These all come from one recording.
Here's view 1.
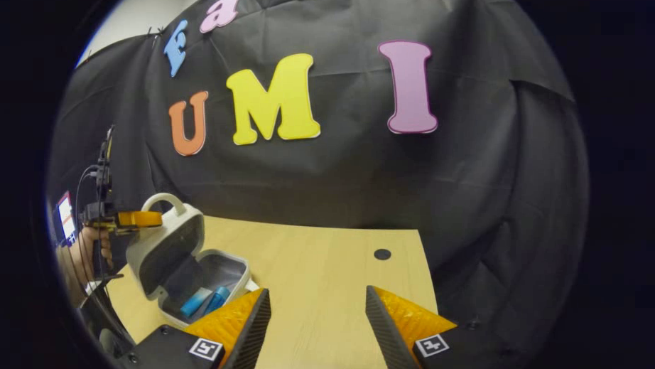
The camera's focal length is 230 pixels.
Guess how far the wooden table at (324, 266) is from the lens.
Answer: ~26.1 inches
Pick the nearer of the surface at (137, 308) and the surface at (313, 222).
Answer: the surface at (137, 308)
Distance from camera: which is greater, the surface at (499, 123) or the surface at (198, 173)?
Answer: the surface at (198, 173)
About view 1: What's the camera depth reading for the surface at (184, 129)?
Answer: ~34.6 inches
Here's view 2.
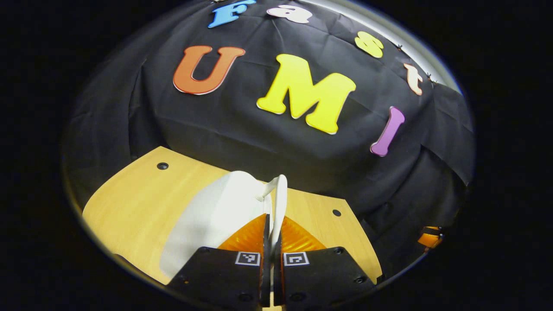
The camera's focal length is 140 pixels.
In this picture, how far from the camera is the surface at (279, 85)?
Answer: ~16.7 inches
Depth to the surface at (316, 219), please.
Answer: ~18.9 inches
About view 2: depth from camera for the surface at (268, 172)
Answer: ~23.1 inches
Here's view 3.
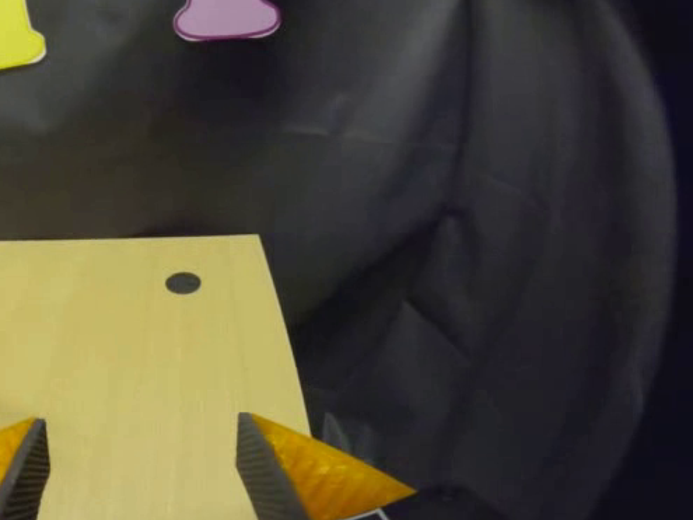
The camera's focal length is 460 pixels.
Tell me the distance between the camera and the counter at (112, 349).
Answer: ~21.7 inches
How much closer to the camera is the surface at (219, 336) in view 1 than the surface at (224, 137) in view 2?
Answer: 16.7 inches
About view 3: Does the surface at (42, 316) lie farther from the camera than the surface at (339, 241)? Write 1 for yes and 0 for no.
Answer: 0
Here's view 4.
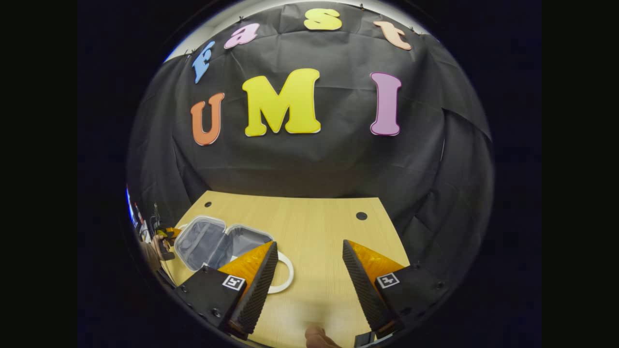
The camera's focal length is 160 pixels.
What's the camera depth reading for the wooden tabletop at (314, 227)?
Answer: ~25.0 inches
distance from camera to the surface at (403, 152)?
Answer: ~26.4 inches
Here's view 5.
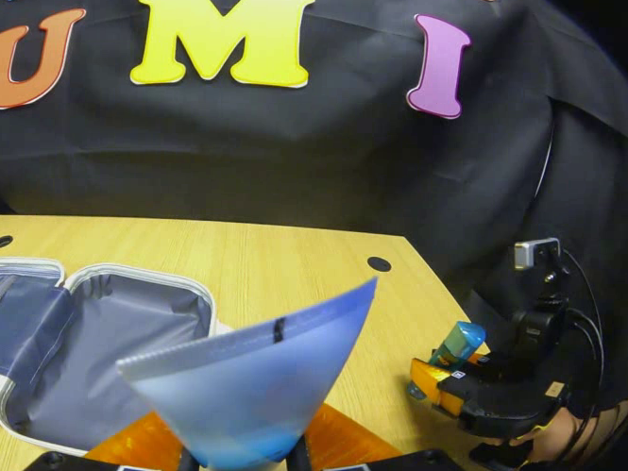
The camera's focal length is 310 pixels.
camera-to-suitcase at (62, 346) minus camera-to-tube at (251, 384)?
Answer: ~6.9 inches
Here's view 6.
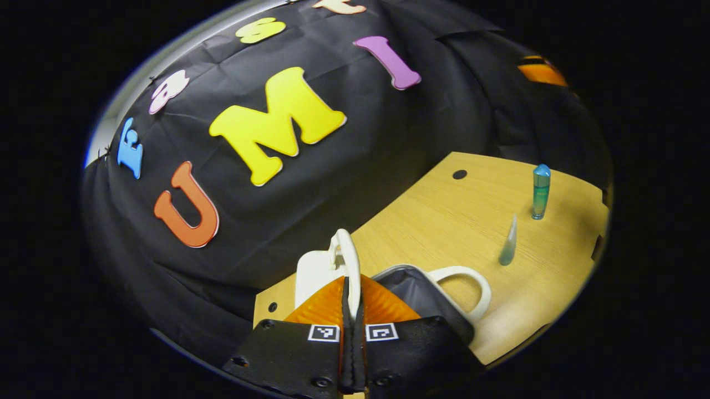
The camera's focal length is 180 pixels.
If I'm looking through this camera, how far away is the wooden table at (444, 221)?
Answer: ~16.1 inches
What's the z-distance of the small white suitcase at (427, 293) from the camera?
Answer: ~10.4 inches
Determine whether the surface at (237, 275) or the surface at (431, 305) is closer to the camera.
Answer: the surface at (431, 305)
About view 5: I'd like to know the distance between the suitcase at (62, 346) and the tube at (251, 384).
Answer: ~13.5 inches
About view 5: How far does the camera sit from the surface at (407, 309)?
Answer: ~19.4 inches
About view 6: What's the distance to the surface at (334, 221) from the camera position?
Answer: ~21.0 inches
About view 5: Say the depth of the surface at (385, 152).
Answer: ~23.6 inches
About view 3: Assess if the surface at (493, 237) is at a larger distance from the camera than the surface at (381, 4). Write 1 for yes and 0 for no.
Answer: 1
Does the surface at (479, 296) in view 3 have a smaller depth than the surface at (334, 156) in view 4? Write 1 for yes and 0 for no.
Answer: 0
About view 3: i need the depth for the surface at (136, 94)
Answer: ~24.7 inches
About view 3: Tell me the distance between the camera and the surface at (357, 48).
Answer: ~28.6 inches
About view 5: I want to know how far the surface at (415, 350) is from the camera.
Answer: ~16.1 inches
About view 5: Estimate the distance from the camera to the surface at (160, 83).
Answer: ~16.8 inches
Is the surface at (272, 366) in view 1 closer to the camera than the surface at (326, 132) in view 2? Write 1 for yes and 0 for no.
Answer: 1
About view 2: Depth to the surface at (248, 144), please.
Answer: ~20.5 inches
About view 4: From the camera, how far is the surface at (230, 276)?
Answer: ~3.1 inches
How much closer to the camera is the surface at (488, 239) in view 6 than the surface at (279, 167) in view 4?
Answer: 17.7 inches
